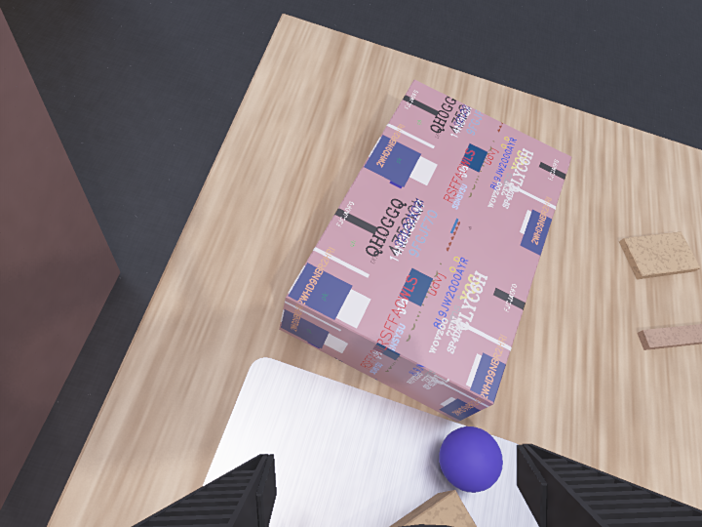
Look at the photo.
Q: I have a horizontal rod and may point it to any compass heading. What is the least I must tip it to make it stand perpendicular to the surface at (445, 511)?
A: 90°.
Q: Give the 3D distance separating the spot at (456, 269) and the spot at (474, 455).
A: 0.110m.
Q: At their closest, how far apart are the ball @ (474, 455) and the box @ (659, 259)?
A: 0.200m.
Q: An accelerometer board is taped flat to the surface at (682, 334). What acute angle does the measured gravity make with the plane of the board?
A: 90°.
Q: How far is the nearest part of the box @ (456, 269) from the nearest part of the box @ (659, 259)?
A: 0.078m.
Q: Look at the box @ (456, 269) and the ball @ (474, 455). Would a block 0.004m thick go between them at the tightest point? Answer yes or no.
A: Yes.
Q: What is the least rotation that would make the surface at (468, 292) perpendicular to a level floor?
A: 90°.
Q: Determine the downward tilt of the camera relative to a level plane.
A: 61°.
